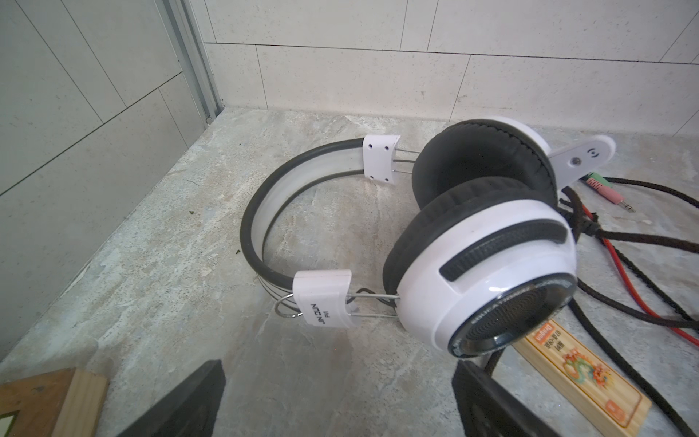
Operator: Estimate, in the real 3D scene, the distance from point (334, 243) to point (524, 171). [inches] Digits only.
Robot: 5.7
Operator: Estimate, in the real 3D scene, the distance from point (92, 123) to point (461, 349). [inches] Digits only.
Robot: 15.4
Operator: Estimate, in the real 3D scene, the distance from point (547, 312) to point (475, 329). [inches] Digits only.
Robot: 1.7
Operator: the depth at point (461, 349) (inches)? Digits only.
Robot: 4.9
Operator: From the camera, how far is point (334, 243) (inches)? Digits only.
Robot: 8.8
